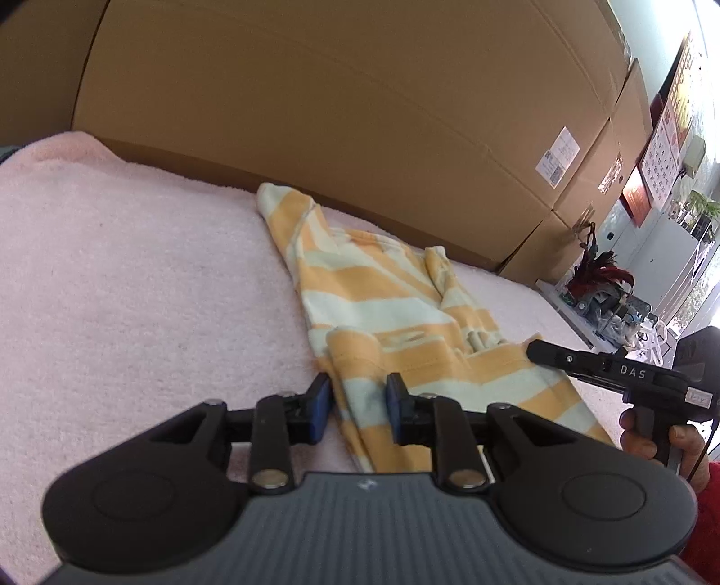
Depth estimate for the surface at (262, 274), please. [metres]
The depth is 0.224 metres.
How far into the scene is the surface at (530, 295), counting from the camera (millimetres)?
Depth: 574 millimetres.
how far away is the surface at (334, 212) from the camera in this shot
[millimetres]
Maybe 362 millimetres.
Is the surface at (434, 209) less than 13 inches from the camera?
No.
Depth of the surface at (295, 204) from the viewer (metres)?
Around 0.285 metres.
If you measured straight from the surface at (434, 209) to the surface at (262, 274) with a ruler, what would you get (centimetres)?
Around 28.9 centimetres, point to point.
